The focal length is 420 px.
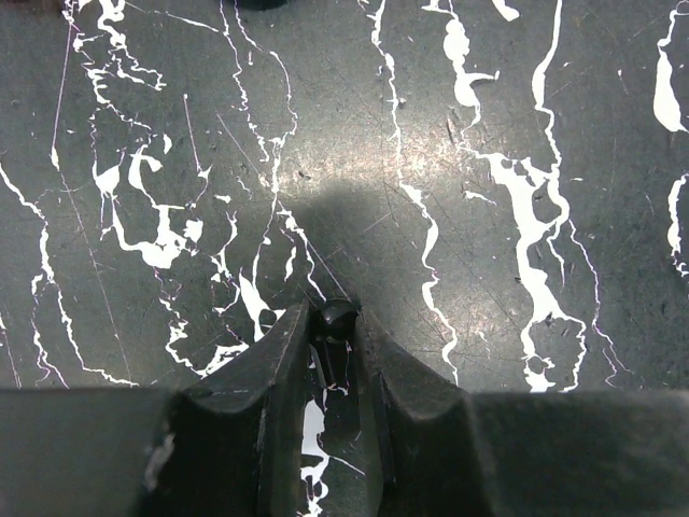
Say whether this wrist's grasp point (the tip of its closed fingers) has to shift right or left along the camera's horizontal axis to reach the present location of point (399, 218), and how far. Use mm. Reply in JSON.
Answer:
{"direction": "right", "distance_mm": 24}

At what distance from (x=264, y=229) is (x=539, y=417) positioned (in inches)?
4.90

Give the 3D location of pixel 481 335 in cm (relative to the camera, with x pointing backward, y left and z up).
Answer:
(-15.3, -5.3, -2.7)

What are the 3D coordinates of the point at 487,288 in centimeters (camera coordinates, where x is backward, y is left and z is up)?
(-15.1, -5.4, -1.0)

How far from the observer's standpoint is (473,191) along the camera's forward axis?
0.15m

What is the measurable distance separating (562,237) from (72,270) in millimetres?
174

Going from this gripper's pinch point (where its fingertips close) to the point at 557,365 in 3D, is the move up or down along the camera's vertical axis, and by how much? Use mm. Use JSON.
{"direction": "down", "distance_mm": 20}

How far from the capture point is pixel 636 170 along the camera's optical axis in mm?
146

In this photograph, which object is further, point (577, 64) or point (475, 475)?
point (577, 64)

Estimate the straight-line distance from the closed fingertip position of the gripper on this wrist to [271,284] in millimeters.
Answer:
24

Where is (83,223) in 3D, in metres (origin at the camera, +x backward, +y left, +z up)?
(-0.147, 0.089, 0.013)

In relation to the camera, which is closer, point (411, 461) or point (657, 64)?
point (411, 461)

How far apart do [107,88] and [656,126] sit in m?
0.19

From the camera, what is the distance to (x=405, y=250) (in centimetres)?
14.9

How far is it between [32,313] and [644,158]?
0.735 ft

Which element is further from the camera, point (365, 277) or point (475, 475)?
point (365, 277)

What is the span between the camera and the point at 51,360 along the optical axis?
15.3 cm

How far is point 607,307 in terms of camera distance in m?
0.15

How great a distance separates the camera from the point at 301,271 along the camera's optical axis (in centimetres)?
15.0

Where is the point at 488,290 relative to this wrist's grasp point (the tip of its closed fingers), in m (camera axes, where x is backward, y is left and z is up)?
(-0.002, -0.056, 0.009)

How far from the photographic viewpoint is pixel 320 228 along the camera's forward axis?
0.485 feet

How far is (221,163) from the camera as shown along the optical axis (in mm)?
145

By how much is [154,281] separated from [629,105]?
17.6 cm

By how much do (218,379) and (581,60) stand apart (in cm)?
15.2

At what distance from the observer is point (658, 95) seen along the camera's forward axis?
5.63 inches
